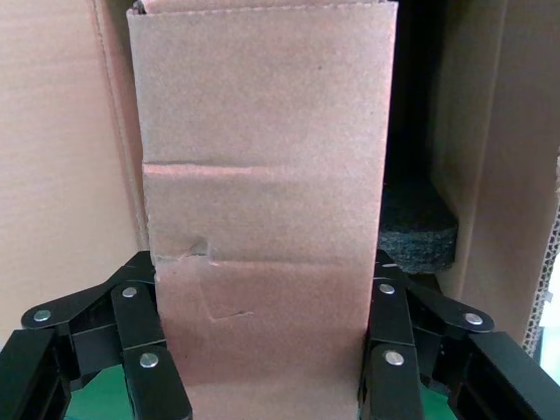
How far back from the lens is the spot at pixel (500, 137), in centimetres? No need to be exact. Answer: around 29 centimetres
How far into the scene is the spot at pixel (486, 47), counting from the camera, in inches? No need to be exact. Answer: around 13 inches
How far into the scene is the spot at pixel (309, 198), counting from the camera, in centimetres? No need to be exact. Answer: around 10 centimetres
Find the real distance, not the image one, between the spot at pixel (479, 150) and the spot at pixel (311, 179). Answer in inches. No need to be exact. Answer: around 10 inches
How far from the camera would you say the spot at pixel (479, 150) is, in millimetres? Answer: around 325 millimetres
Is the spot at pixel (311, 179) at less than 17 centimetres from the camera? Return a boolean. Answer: true
